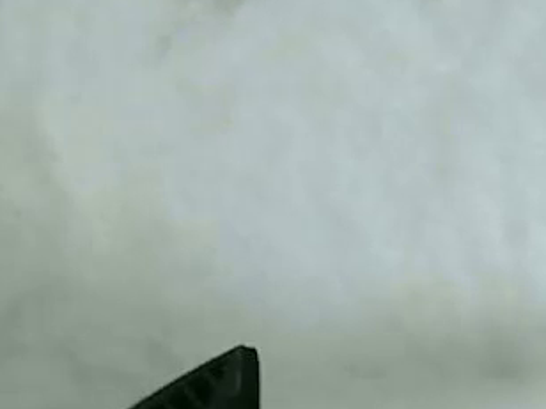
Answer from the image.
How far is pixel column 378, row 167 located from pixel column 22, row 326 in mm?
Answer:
69
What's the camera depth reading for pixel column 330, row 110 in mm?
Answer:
143
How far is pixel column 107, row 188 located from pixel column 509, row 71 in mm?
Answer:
73
